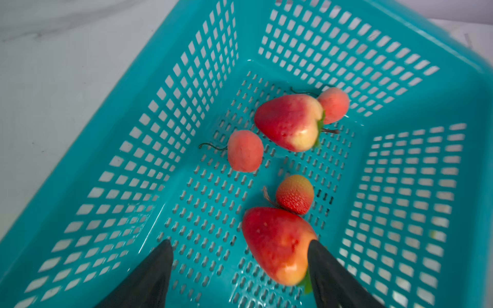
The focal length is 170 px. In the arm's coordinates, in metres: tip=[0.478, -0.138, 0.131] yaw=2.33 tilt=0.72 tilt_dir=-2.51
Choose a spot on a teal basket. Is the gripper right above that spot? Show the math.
Teal basket: at (399, 175)
Spot straight below the gripper: (230, 225)
Offset right in the image ≈ 0.169 m
Offset up in the image ≈ 0.047 m
Image right, in the arm's axes = (cos(yaw), sin(yaw)) = (cos(2.33), sin(2.33)) = (-0.688, 0.725)
Image up, in the arm's axes = (-sin(yaw), cos(yaw)) = (-0.725, -0.688)
Move = offset right * image right + offset up * image up = 0.169 * (-0.688, 0.725) + 0.047 * (-0.725, -0.688) = (-0.150, 0.090) m
Target = tip + move = (0.478, -0.138) + (-0.150, 0.090) = (0.328, -0.048) m
Length of the move = sqrt((-0.150)^2 + 0.090^2) = 0.175 m
Lined up (within 0.02 m)? 0.175 >= 0.02, so no
